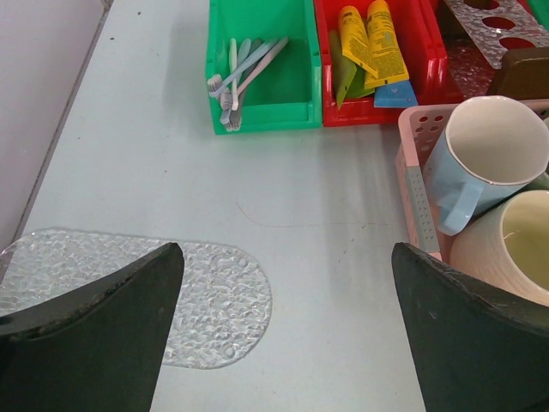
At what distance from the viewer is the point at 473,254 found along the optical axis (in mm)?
308

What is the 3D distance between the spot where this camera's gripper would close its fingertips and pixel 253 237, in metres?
0.242

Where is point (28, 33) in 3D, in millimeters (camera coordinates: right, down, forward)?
(-304, -214, 466)

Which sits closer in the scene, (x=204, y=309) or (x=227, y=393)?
(x=227, y=393)

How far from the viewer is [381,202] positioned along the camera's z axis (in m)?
0.396

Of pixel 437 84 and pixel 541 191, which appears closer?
pixel 541 191

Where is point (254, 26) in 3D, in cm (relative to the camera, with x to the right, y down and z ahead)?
(-2.6, -23.4, 48.0)

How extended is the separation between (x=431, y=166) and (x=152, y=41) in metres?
0.419

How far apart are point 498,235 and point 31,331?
304 millimetres

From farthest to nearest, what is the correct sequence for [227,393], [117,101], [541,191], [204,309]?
[117,101], [204,309], [227,393], [541,191]

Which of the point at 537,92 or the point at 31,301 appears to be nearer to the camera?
the point at 537,92

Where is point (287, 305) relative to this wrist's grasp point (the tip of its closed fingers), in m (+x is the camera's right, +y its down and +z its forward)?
(0.008, 0.076, 0.207)

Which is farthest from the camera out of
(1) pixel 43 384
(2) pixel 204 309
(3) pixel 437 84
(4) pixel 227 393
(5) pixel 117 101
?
(5) pixel 117 101

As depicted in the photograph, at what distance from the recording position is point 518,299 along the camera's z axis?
8.6cm

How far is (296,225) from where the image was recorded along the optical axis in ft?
1.285

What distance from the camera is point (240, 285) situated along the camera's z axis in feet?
1.206

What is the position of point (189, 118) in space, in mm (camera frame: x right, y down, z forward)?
(-106, -109, 463)

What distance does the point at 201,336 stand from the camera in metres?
0.348

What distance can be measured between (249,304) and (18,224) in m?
0.309

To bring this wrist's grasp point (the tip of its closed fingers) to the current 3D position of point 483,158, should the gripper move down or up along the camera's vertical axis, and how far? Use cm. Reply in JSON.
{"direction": "up", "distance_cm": 6.2}

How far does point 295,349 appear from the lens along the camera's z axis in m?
0.339

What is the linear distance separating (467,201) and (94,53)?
51.3cm

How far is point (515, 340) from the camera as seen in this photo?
6.6 cm

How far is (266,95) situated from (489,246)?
12.20 inches

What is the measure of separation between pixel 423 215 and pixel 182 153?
280 millimetres

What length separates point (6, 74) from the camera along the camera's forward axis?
0.436 m

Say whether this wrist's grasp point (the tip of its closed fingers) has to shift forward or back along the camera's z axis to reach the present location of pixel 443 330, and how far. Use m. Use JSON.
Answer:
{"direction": "back", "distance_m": 0.051}
